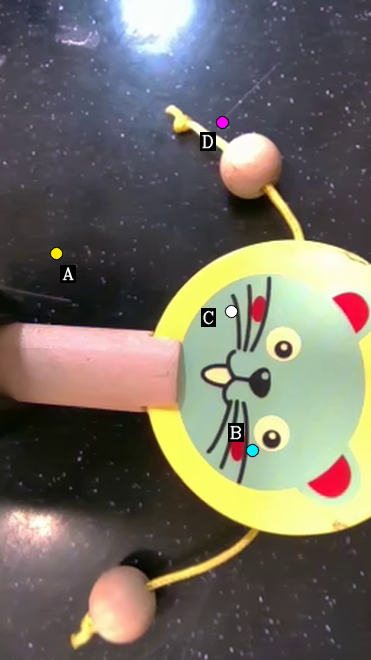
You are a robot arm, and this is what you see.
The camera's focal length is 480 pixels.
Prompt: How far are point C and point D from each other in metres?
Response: 0.045 meters

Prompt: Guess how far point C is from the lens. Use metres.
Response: 0.080 meters

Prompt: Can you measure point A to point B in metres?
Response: 0.058 meters

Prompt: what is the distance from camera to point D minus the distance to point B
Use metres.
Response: 0.022 meters

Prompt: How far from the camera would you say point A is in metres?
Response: 0.101 meters

